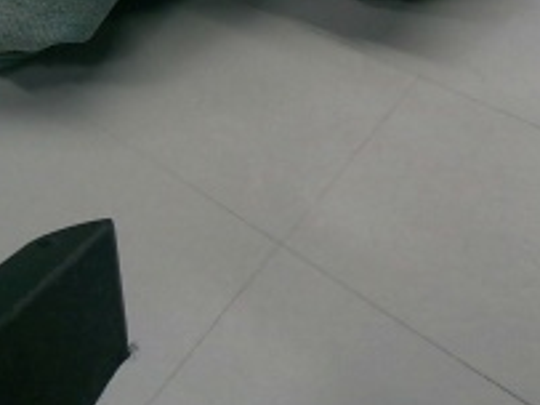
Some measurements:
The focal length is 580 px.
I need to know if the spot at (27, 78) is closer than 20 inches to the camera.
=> yes
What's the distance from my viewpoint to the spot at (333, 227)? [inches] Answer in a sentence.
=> Along the camera's viewing axis, the spot at (333, 227) is 8.3 inches out.
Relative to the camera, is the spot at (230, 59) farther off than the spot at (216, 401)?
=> yes
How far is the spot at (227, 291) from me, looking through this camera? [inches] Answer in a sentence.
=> In camera coordinates, the spot at (227, 291) has a depth of 8.2 inches.
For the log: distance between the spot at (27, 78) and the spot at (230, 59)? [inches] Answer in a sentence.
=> The distance from the spot at (27, 78) to the spot at (230, 59) is 4.0 inches.
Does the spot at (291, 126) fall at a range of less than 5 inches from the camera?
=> no
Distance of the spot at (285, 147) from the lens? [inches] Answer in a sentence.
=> The spot at (285, 147) appears at a camera distance of 9.3 inches.
